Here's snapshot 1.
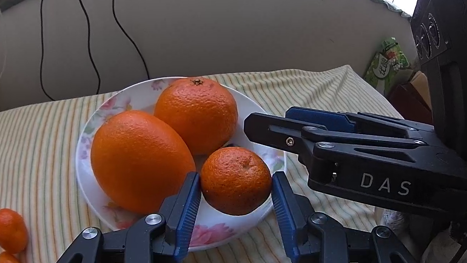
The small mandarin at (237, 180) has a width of 4 cm.
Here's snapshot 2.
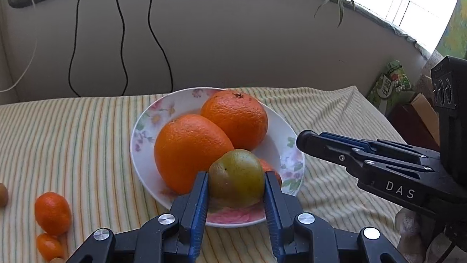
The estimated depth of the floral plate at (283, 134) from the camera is 25 cm.
